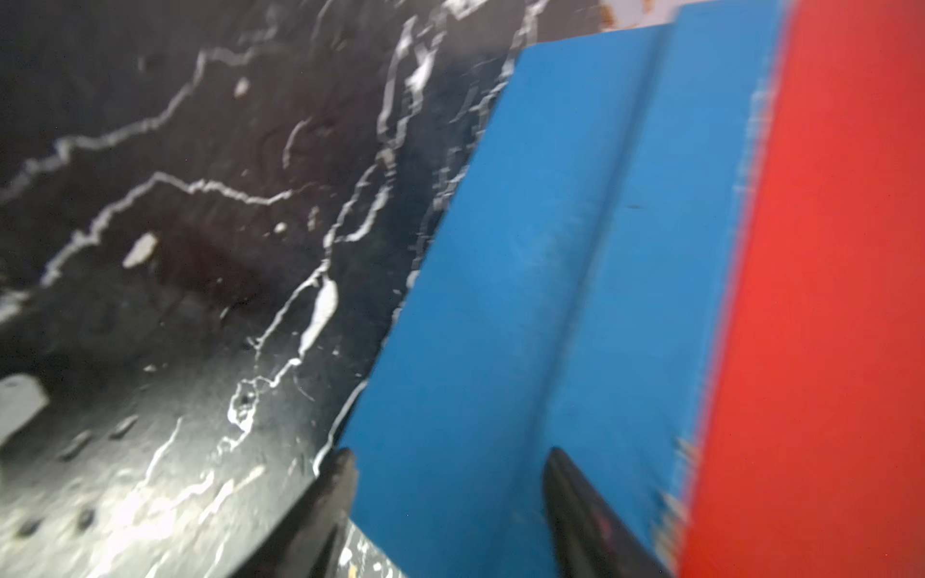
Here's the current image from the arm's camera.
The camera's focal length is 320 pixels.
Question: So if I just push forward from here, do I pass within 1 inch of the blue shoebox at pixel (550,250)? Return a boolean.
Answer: false

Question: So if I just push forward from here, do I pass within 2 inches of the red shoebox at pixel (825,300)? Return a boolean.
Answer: false

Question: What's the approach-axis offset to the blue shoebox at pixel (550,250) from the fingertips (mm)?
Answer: 57 millimetres

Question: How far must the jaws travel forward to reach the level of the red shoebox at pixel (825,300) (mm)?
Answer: 12 millimetres

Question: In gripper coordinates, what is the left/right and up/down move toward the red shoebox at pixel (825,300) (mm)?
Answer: right 100 millimetres / up 45 millimetres

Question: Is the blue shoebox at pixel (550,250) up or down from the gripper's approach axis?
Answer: up

